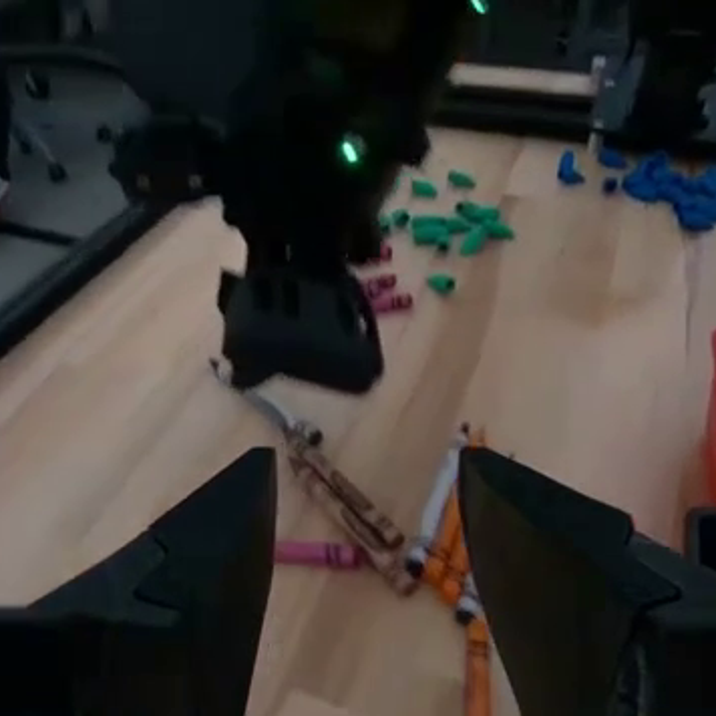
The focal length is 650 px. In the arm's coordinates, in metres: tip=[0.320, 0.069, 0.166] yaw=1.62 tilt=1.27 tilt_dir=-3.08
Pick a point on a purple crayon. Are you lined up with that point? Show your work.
Purple crayon: at (340, 556)
Where the gripper would land, going straight down: below the picture
Offset right in the picture ≈ -0.010 m
Offset up in the picture ≈ 0.103 m
Picture right, in the arm's axes = (cos(yaw), sin(yaw)) = (cos(1.62), sin(1.62)) = (-0.049, 0.999)
Picture up, in the arm's axes = (-sin(yaw), cos(yaw)) = (-0.999, -0.049)
Move = offset right × picture right + offset up × picture up = -0.010 × (-0.049, 0.999) + 0.103 × (-0.999, -0.049) = (-0.102, -0.015) m
New position = tip + move = (0.320, 0.069) + (-0.102, -0.015) = (0.218, 0.054) m
Length of the move = √((-0.102)² + (-0.015)²) = 0.103 m
Lined up (within 0.02 m)? 0.103 ≥ 0.02, so no
